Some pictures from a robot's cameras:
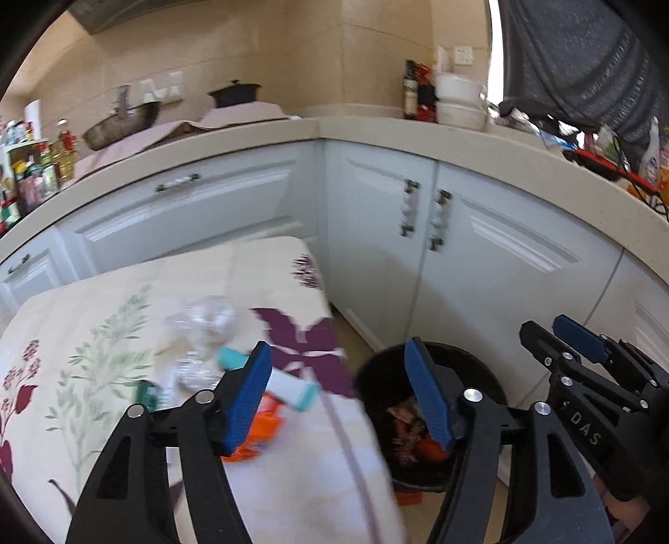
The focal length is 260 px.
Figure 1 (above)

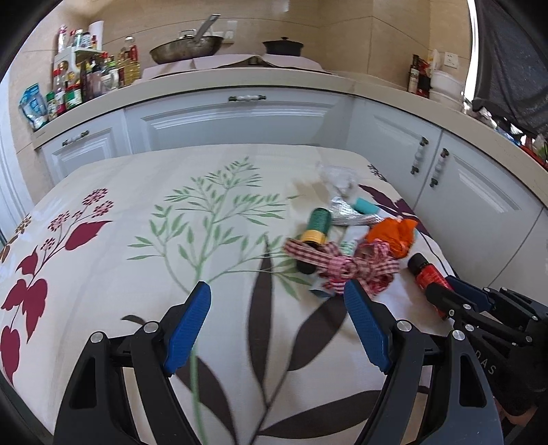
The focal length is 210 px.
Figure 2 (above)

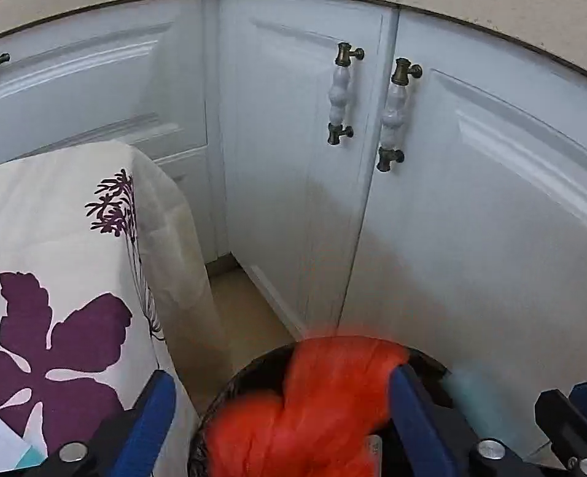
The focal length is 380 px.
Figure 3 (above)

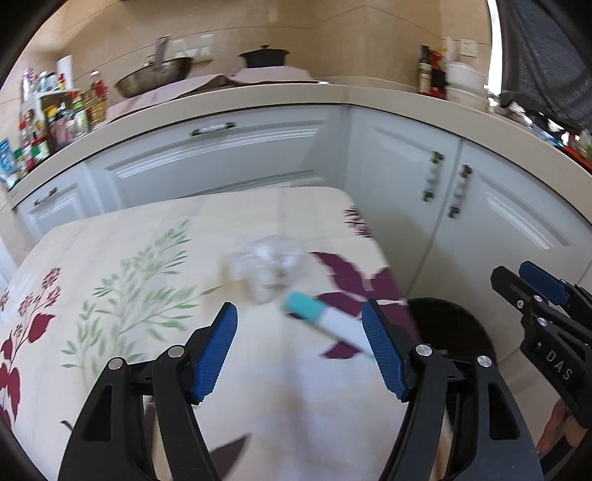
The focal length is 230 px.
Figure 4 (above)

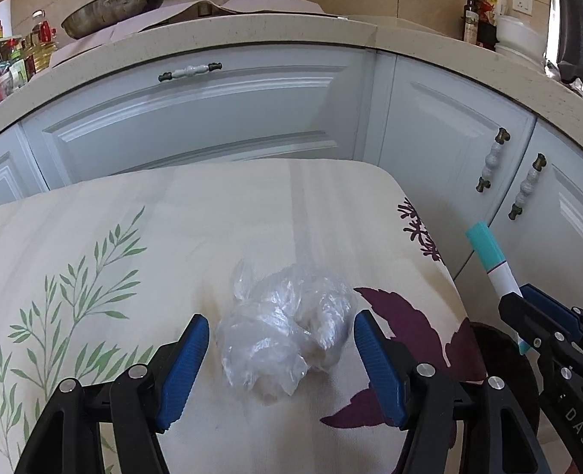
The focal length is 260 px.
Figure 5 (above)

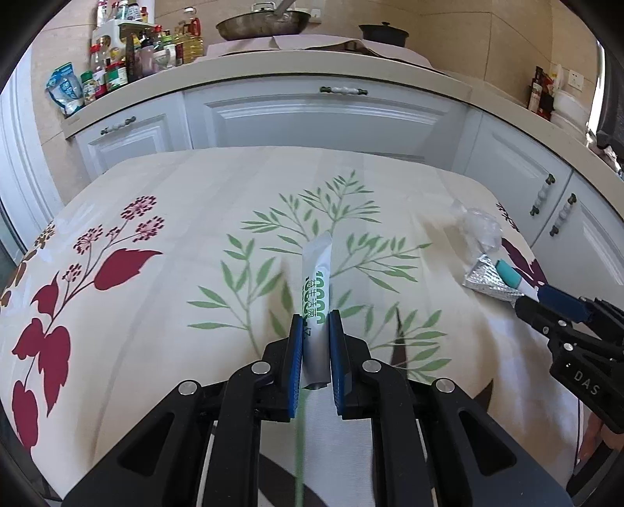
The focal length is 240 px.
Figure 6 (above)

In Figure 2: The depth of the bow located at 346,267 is 5.7 inches.
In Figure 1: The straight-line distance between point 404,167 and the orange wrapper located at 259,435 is 19.4 inches.
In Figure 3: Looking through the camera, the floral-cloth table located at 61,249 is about 7.2 inches away.
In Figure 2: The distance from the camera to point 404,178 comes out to 22.1 inches.
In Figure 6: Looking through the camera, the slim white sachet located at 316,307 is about 4.8 inches away.
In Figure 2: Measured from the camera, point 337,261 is 5.8 inches away.
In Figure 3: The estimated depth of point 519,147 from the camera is 10.1 inches.
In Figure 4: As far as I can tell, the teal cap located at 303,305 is 6.9 inches from the camera.
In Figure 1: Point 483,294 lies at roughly 15.9 inches from the camera.
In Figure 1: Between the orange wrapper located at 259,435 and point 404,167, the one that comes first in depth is the orange wrapper located at 259,435.
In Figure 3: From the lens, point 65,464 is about 2.4 inches away.
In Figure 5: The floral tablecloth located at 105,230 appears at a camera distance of 7.5 inches.
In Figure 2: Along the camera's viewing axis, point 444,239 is 18.0 inches out.
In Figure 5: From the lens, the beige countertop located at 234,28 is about 14.0 inches away.
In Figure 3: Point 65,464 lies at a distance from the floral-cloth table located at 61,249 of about 6.0 inches.
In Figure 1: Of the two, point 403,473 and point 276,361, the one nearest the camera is point 276,361.
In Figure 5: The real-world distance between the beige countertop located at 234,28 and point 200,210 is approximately 15.3 inches.
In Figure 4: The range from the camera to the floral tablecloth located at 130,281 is 8.1 inches.
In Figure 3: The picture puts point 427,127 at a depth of 13.1 inches.
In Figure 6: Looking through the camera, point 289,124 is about 20.7 inches away.
